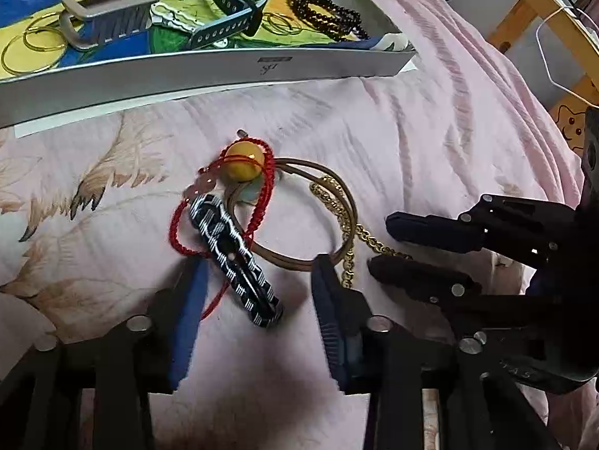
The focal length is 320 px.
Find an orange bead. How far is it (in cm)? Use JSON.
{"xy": [238, 171], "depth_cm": 13.4}
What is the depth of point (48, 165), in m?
0.119
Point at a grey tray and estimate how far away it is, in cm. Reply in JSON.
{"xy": [166, 72], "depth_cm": 14.6}
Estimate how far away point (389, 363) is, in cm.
6.2
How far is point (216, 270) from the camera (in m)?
0.122
